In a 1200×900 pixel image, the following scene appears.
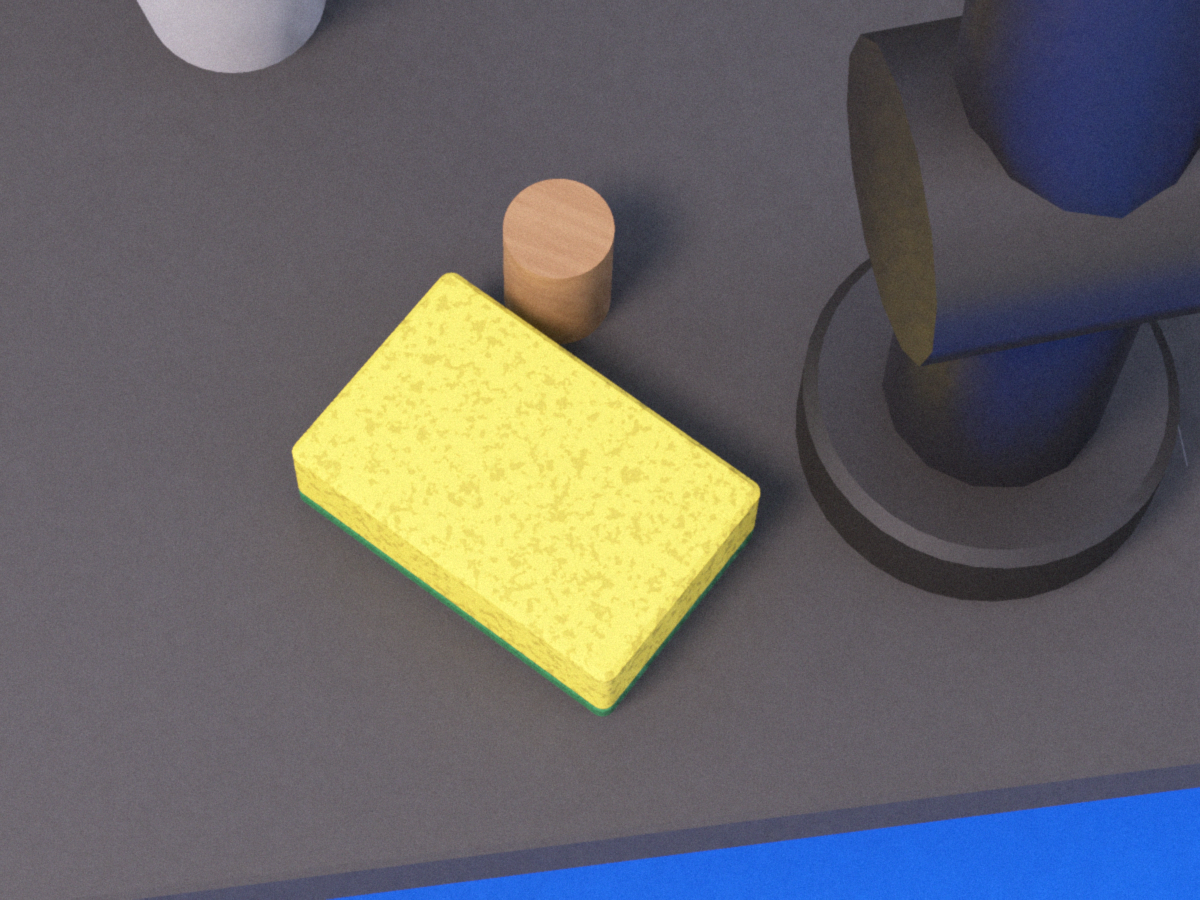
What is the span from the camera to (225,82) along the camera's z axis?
38.87 inches

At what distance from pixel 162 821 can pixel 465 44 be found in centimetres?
26.4

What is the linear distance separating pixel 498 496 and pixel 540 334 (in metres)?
0.05

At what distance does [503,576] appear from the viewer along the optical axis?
2.918 feet

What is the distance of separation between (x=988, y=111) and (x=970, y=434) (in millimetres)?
155

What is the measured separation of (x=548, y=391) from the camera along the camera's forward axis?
91.2cm

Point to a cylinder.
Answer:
(558, 258)

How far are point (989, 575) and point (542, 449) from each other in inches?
5.18

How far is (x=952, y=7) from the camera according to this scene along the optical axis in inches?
39.48

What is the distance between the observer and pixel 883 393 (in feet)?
2.99

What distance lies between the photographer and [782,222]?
972 mm

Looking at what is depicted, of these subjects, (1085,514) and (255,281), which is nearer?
(1085,514)

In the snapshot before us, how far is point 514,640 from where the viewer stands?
903 millimetres

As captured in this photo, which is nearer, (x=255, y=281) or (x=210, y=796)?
(x=210, y=796)

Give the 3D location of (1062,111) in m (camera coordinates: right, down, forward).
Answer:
(0.104, -0.076, 0.719)

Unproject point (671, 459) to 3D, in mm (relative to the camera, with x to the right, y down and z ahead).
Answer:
(20, 3, 904)

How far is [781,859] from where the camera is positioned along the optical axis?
179.6 cm

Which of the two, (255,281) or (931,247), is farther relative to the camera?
(255,281)
